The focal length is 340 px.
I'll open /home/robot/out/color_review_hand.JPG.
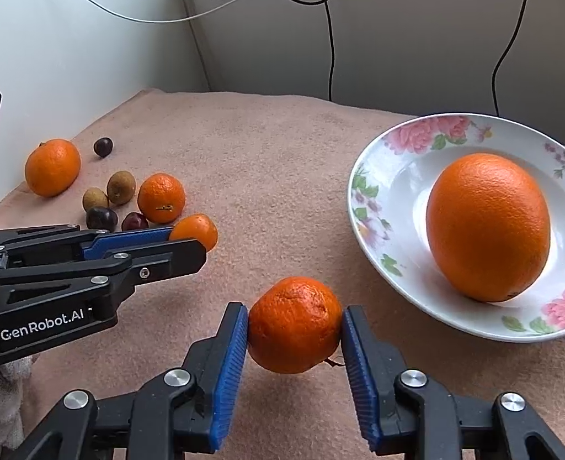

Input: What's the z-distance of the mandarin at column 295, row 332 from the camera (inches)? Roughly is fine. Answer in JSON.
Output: {"estimate_in": 4}
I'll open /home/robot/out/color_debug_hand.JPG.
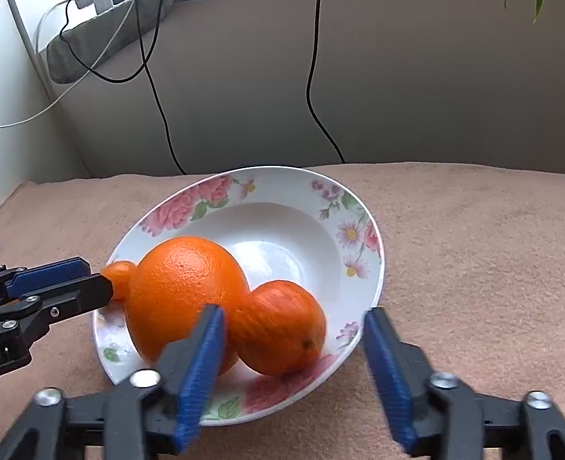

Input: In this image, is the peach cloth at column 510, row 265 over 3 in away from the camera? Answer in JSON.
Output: {"estimate": true}
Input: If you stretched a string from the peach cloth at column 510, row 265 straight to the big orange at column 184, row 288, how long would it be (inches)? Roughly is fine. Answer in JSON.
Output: {"estimate_in": 7}
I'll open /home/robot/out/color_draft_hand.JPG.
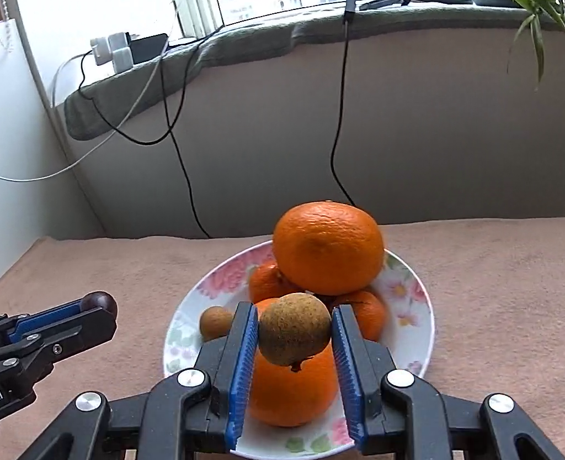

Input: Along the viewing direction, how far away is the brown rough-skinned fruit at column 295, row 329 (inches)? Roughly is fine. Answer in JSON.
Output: {"estimate_in": 5}
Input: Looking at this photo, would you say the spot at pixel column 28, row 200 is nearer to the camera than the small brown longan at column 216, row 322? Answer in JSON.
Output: {"estimate": false}
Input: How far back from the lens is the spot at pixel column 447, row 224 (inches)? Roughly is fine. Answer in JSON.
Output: {"estimate_in": 12}
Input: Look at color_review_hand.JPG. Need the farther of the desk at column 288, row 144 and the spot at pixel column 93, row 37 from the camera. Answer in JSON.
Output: {"estimate": "spot at pixel column 93, row 37"}
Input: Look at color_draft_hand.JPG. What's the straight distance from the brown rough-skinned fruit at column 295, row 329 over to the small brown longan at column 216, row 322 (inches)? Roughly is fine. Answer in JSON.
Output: {"estimate_in": 5}
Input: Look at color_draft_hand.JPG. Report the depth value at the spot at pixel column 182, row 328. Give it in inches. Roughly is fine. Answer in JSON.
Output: {"estimate_in": 9}
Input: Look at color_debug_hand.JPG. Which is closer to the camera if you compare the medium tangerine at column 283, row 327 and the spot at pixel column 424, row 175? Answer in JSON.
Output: {"estimate": "medium tangerine at column 283, row 327"}
